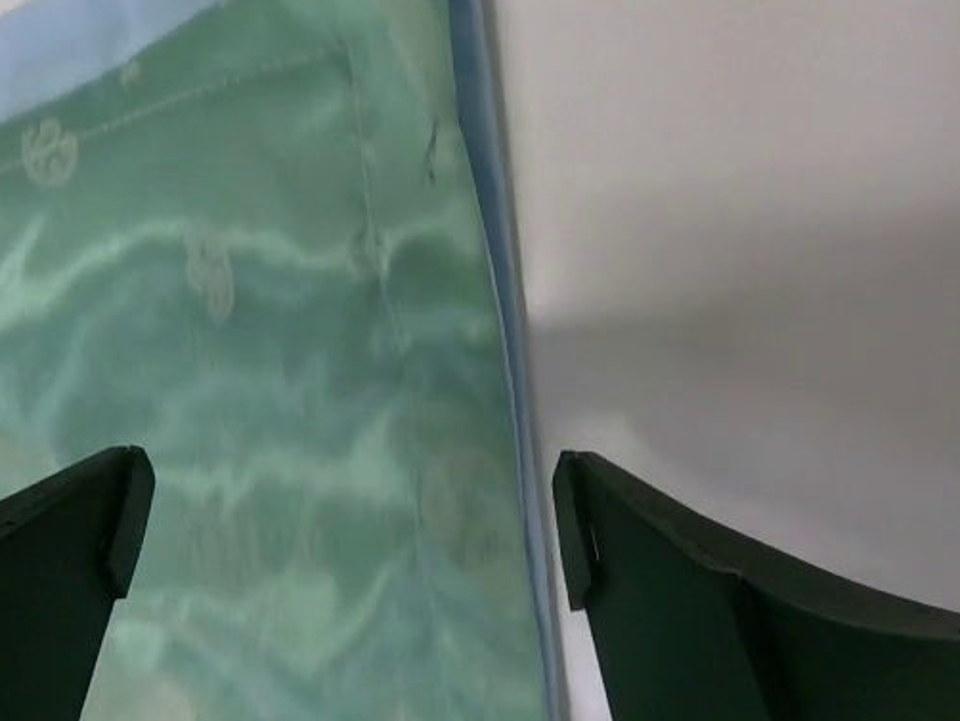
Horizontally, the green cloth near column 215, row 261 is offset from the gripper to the left.
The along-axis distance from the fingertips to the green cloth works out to 9 cm.
